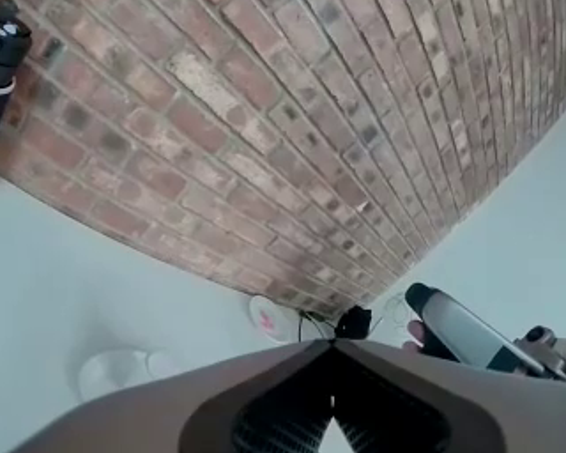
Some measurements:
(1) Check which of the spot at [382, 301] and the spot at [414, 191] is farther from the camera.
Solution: the spot at [382, 301]
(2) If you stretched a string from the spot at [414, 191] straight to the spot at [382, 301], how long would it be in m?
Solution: 0.551 m
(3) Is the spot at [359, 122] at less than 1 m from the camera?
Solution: yes
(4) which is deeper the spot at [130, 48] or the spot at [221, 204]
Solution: the spot at [221, 204]
